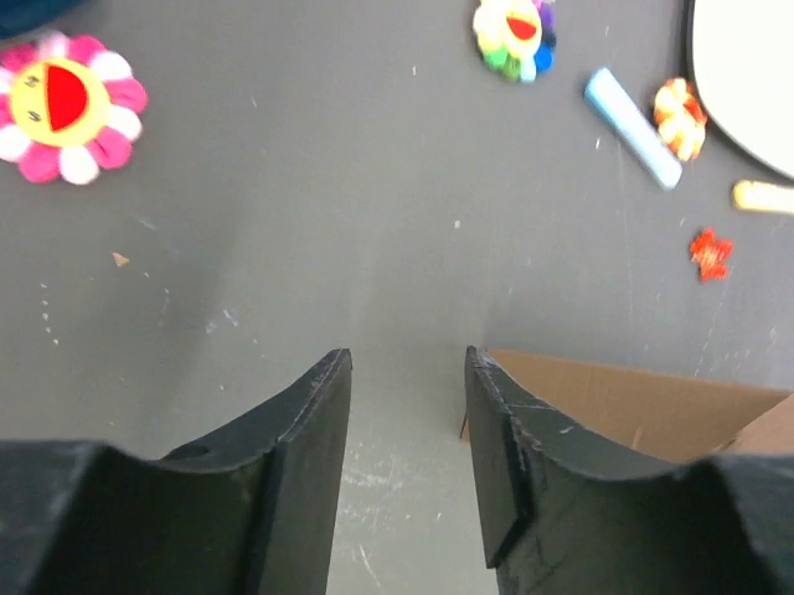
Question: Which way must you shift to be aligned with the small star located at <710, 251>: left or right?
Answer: right

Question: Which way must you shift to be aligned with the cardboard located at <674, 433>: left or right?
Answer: right

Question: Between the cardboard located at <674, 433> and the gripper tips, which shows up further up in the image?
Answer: the gripper tips

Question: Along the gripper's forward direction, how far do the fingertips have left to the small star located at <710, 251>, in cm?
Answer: 23.0 centimeters

